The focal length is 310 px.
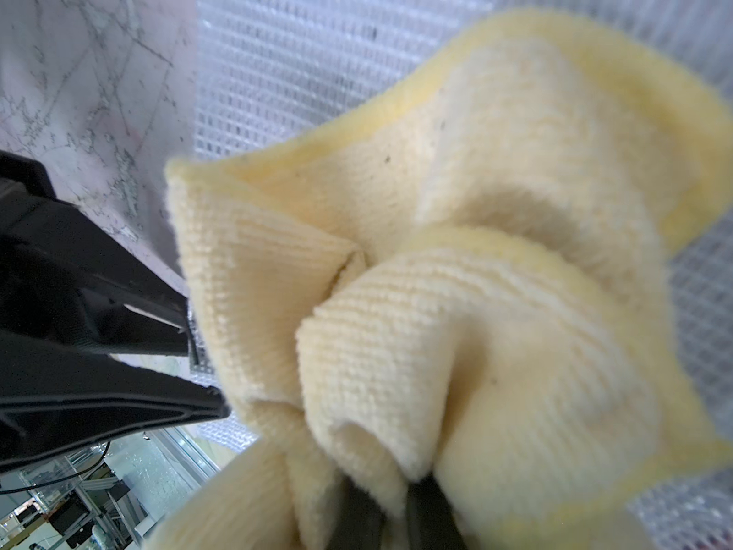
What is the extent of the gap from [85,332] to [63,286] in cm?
2.9

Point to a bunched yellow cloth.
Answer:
(477, 238)

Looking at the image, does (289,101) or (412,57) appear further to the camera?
(289,101)

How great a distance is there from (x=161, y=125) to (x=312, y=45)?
0.082 m

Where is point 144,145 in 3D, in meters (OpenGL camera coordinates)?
(-0.092, 0.051, -0.135)

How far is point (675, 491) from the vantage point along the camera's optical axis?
6.7 cm

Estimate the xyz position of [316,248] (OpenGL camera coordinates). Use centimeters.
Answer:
(-1.1, 0.6, -7.1)

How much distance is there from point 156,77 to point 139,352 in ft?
0.350

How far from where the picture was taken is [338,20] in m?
0.068

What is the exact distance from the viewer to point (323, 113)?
3.11 inches

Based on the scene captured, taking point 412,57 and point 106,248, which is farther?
point 106,248

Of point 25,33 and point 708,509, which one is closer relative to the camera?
point 708,509

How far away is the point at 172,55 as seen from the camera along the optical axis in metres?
0.104

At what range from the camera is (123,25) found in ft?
0.369

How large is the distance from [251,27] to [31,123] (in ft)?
0.663

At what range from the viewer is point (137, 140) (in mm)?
137

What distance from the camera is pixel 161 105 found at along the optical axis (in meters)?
0.118

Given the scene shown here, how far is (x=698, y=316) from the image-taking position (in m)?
0.053
